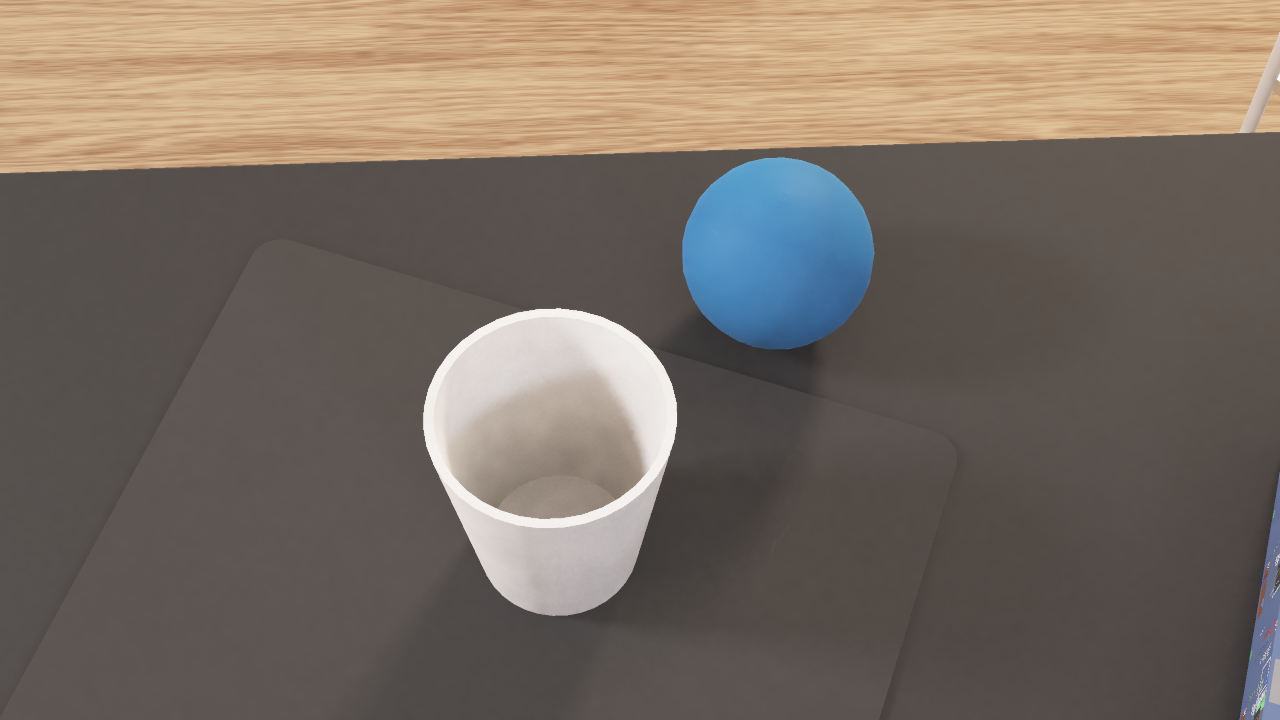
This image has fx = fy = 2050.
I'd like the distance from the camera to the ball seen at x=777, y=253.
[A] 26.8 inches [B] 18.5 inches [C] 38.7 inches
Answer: [A]
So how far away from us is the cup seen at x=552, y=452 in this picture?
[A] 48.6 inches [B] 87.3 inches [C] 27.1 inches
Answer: [C]
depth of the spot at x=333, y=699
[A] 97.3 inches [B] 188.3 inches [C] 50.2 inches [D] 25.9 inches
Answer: [D]
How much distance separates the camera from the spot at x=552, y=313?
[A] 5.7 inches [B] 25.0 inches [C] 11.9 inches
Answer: [B]
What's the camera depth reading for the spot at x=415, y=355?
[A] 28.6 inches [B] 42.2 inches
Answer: [A]
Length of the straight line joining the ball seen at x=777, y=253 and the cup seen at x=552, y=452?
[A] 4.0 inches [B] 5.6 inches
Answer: [A]
